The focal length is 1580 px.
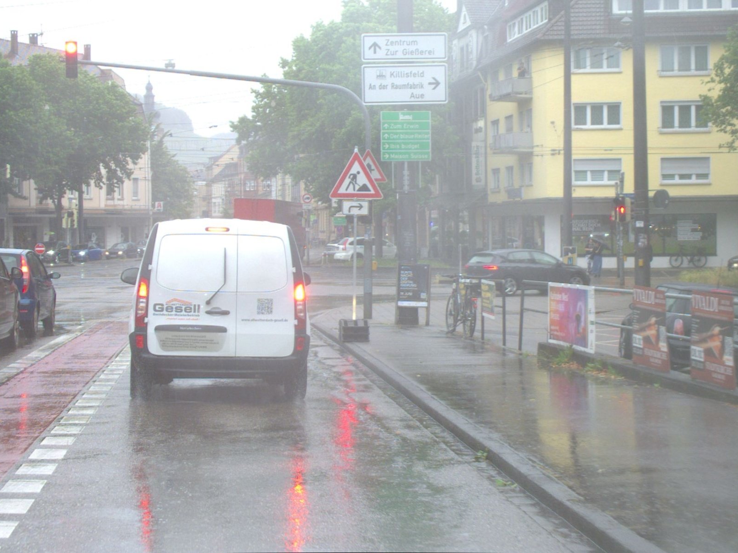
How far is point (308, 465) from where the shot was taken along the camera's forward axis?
1487 cm

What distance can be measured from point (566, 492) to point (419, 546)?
23.4 m

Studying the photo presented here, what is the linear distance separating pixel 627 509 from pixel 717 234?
231ft

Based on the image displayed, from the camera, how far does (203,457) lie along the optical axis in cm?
1474

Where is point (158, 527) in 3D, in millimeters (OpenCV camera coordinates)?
(-1949, 2315, 14620)

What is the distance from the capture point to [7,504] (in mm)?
9487

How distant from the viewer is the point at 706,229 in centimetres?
7738

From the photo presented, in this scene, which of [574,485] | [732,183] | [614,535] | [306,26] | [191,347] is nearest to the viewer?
[614,535]

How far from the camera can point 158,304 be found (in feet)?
48.4

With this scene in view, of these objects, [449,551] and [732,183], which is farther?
[732,183]

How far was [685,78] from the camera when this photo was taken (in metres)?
77.2

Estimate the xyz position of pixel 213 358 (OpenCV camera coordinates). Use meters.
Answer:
(-1.45, 0.76, 14.76)

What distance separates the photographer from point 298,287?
14.9 m

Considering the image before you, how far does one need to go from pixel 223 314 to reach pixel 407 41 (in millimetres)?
18385

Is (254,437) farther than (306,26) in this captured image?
No

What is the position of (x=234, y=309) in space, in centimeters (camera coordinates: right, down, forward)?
(-126, 31, 1479)

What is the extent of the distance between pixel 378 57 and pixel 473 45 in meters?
1.97

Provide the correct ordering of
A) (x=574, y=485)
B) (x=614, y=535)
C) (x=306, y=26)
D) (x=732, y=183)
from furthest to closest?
1. (x=732, y=183)
2. (x=306, y=26)
3. (x=574, y=485)
4. (x=614, y=535)

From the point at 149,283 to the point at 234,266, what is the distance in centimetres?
84

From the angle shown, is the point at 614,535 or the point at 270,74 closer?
the point at 614,535

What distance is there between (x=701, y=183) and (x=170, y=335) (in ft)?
214

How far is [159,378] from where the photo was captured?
14.9 meters

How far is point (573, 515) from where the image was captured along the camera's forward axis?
8.77 metres
